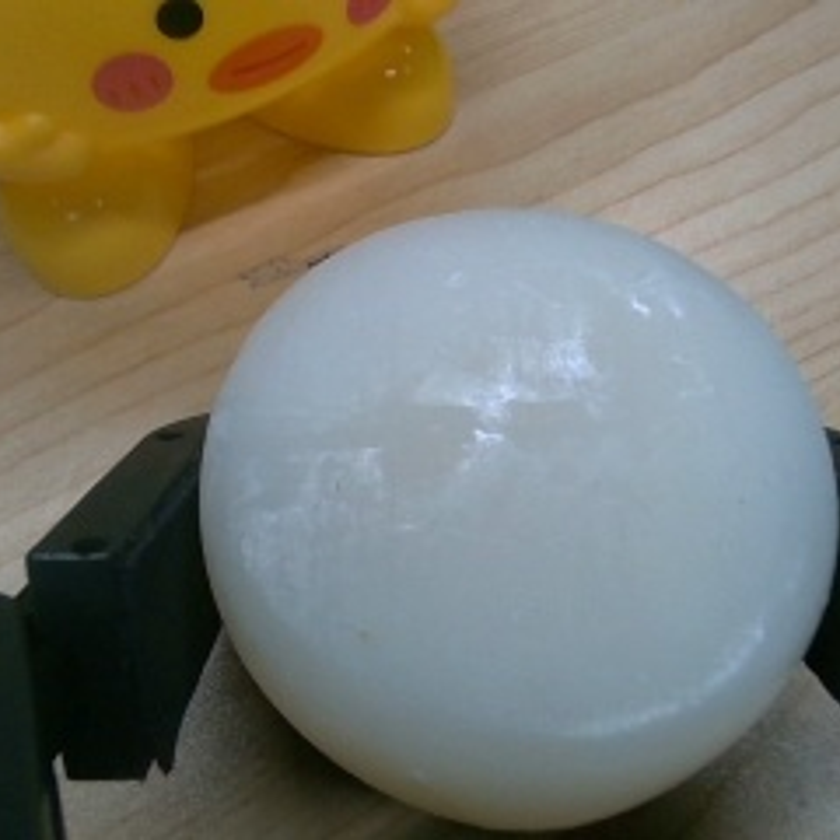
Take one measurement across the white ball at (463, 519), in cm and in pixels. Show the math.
Actual size ~ 6.1 cm
Edges: (204, 519), (834, 519)
Size in pixels = 834 - 204 = 630 px
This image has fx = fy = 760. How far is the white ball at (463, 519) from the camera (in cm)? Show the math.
Depth = focal length * actual size / size in pixels = 760 * 6.1 / 630 = 7.4 cm
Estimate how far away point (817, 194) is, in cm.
14.1
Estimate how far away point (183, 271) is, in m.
0.134
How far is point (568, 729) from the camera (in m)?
0.064
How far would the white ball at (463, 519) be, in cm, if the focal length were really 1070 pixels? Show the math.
Depth = focal length * actual size / size in pixels = 1070 * 6.1 / 630 = 10.4 cm
